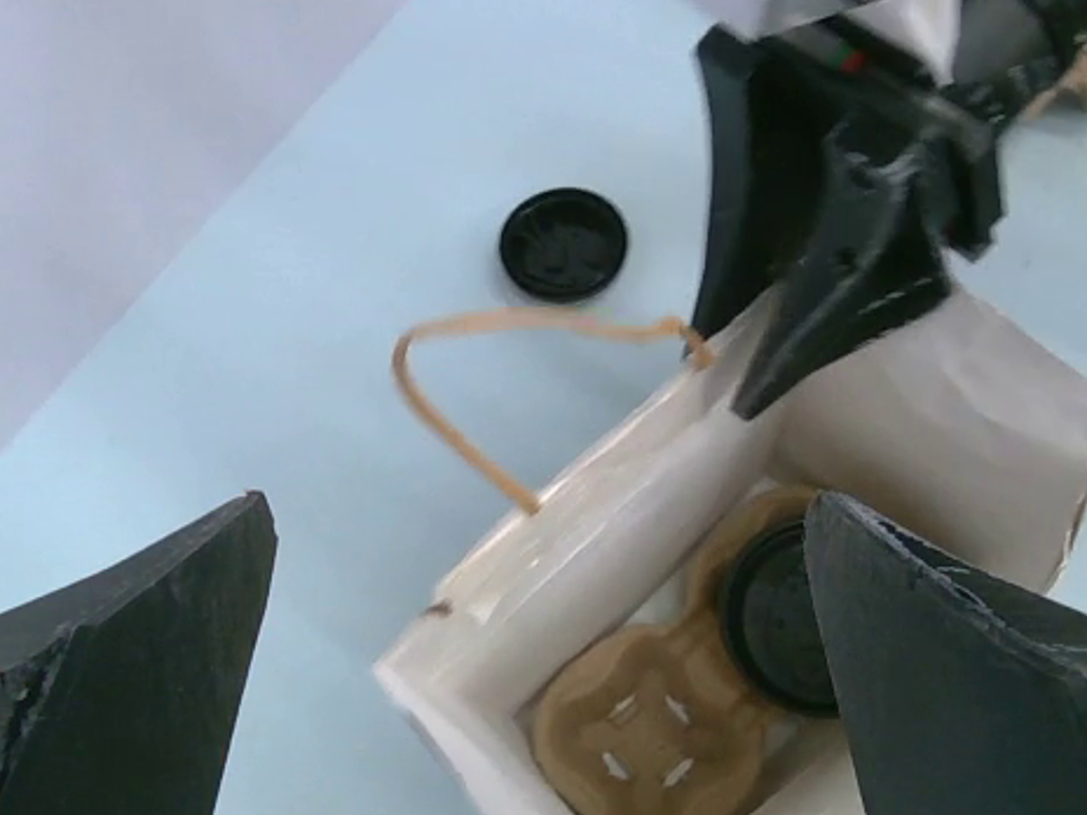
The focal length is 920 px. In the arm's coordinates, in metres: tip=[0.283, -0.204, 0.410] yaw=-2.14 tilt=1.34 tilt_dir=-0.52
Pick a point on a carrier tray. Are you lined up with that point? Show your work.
Carrier tray: at (645, 738)
Where the gripper would land if lowered straight down: (677, 748)
Error right in the picture ≈ -0.017 m
Error up in the picture ≈ 0.006 m
Picture right, in the arm's axes = (cos(yaw), sin(yaw)) = (cos(-2.14), sin(-2.14)) = (-0.539, -0.842)
Picture up, in the arm's axes = (-sin(yaw), cos(yaw)) = (0.842, -0.539)
Move = error right × picture right + error up × picture up = -0.017 × (-0.539, -0.842) + 0.006 × (0.842, -0.539) = (0.014, 0.011) m
Target = tip + move = (0.283, -0.204) + (0.014, 0.011) = (0.297, -0.193) m
Distance to move = √(0.014² + 0.011²) = 0.018 m
Lined up (within 0.02 m)? 0.018 < 0.02, so yes
